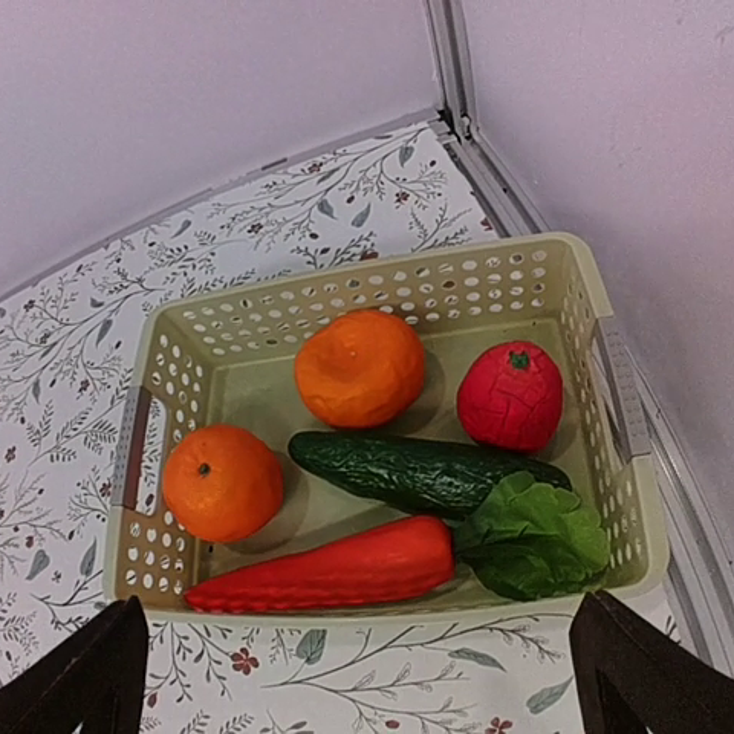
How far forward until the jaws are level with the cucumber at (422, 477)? 17.0 centimeters
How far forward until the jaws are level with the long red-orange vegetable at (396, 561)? 13.3 centimeters
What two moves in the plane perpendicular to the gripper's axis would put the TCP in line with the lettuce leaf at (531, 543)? right: 9.5 centimeters, down: 10.9 centimeters
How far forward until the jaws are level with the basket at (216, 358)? 29.9 centimeters
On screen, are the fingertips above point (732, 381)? no
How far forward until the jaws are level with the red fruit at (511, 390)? 17.6 centimeters
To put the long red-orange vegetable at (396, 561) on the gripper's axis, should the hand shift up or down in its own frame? down
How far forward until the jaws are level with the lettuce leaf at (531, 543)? 13.0 centimeters
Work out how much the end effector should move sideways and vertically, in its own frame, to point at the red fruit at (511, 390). right: 8.4 centimeters, down: 4.0 centimeters
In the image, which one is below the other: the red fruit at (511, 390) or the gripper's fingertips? the gripper's fingertips
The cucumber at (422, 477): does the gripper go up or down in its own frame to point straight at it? down
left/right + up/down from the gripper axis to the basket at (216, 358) left: 10.6 centimeters, down: 7.7 centimeters
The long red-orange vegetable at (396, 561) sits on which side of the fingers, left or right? right
